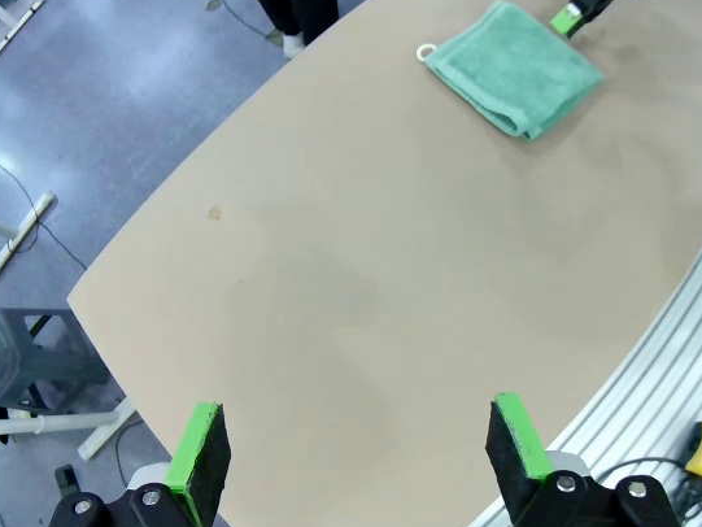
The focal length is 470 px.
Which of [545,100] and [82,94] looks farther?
[82,94]

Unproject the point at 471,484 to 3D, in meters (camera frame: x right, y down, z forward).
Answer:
(0.135, 0.246, 0.475)

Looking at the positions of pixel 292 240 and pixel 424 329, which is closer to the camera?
pixel 424 329

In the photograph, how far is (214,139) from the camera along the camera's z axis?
63.6 centimetres

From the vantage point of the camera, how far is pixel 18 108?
2004mm

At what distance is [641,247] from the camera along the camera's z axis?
502 mm

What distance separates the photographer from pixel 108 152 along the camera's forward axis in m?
1.780

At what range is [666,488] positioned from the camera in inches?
21.05

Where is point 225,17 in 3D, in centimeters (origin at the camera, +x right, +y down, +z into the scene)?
(-55.8, -109.1, 184.5)

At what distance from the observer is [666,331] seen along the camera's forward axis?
59.4cm

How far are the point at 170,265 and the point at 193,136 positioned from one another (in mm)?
1263

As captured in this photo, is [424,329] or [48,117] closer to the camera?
[424,329]

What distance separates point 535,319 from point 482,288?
7.2 centimetres

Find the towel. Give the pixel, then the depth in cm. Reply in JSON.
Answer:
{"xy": [515, 72], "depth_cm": 58.1}

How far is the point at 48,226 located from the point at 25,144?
56.3 centimetres

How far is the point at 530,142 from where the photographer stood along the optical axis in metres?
0.556

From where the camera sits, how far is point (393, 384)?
1.697 feet

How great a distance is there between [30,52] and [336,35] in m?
2.540
